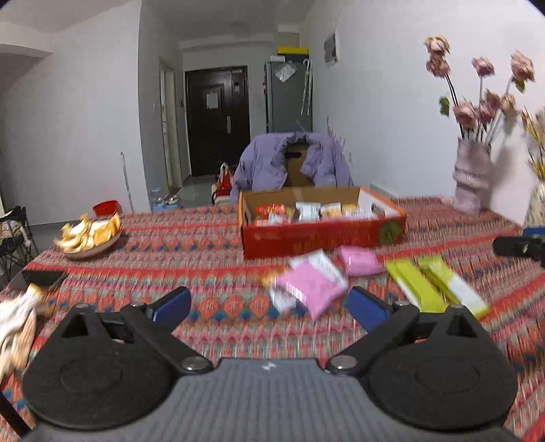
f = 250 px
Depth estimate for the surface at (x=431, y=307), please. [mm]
roughly 284 mm
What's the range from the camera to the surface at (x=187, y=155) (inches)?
roughly 179.8 in
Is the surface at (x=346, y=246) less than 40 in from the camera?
yes
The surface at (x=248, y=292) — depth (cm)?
roughly 37.2 cm
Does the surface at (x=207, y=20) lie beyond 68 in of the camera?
yes
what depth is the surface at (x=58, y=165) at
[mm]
roughly 2309 mm
